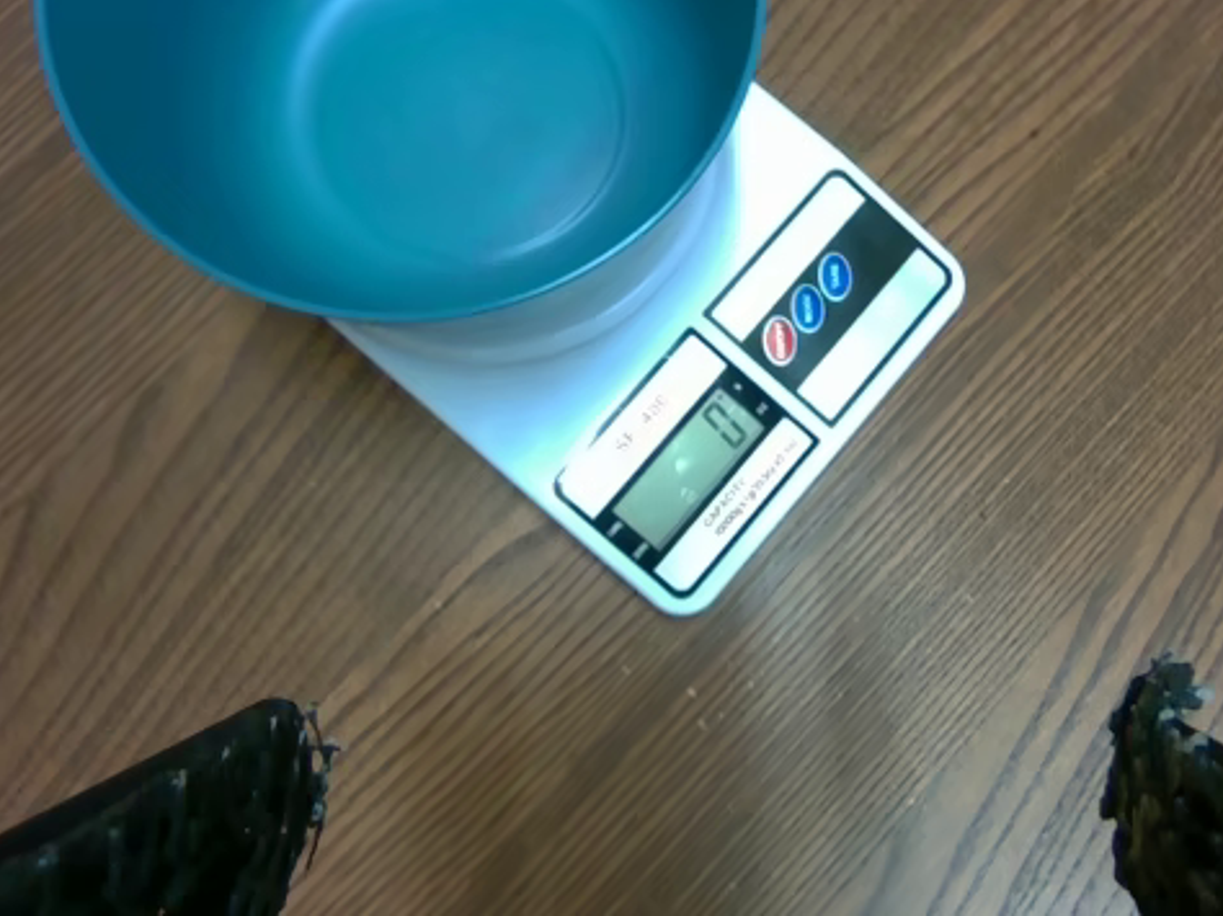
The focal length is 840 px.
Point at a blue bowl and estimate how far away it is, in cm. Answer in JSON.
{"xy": [396, 150], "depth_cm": 25.3}
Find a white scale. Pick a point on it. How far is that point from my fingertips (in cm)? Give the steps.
Where the fingertips would meet: pixel (714, 750), depth ~ 9.5 cm
White scale: pixel (664, 390), depth ~ 26.6 cm
Ahead = object depth - fingertip depth = 26.6 - 9.5 = 17.1 cm
Right of the fingertips ~ -1.8 cm
Down from the fingertips ~ -5.4 cm
Total distance = sqrt(ahead**2 + right**2 + down**2) = sqrt(17.1**2 + (-1.8)**2 + (-5.4)**2) = 18.0 cm
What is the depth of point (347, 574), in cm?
27.5
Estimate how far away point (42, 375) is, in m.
0.28
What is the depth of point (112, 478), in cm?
27.5
